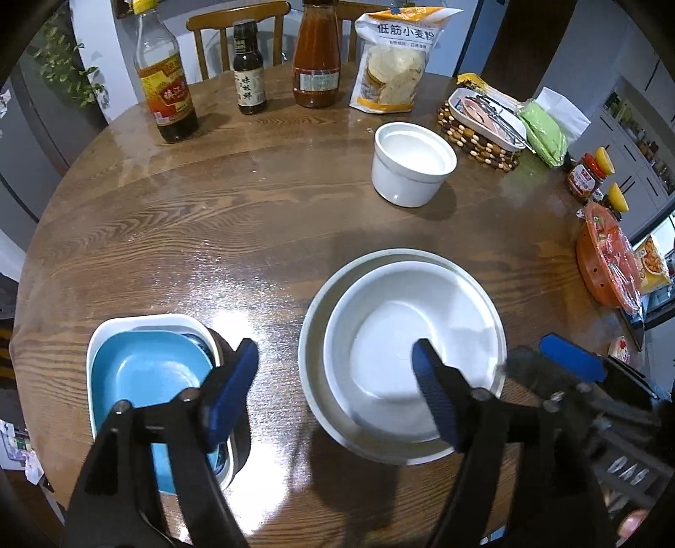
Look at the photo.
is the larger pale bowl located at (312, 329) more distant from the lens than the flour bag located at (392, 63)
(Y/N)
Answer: N
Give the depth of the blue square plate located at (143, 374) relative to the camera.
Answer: 15.8 cm
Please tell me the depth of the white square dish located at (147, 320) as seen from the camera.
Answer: 16.3 cm
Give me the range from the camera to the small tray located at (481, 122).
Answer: 31.2 cm
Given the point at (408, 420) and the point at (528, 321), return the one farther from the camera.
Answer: the point at (528, 321)
